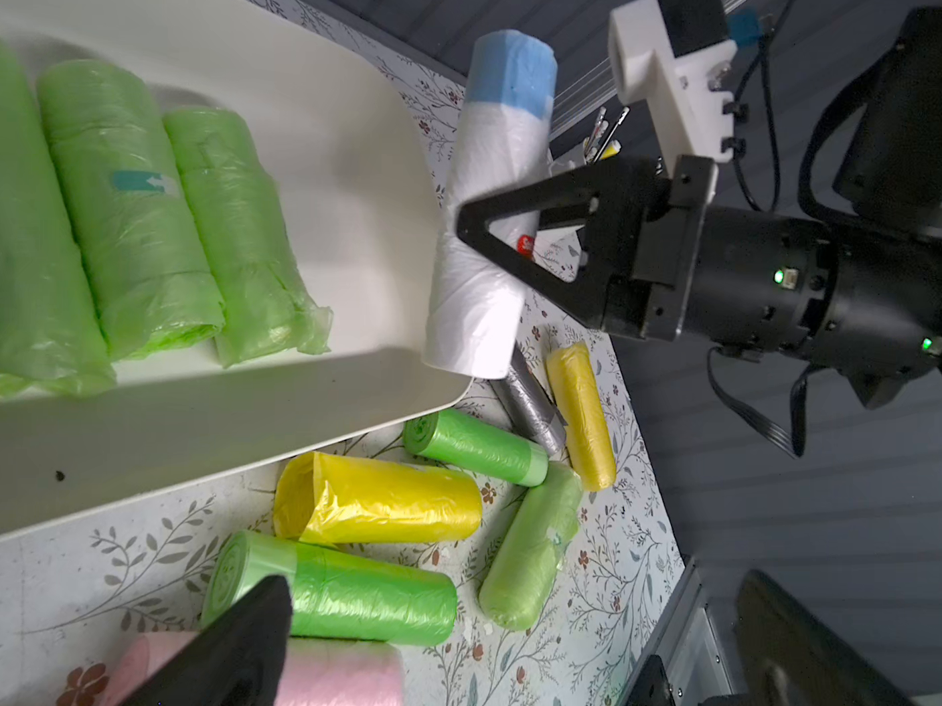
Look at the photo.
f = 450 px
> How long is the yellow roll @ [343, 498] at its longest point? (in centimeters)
It comes to about 14.2 cm.
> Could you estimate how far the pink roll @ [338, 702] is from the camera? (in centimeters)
Its depth is about 22.6 cm.
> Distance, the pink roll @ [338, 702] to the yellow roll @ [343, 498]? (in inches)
About 3.6 in, straight-line.
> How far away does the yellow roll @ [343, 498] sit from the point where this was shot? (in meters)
Estimated at 0.257 m.
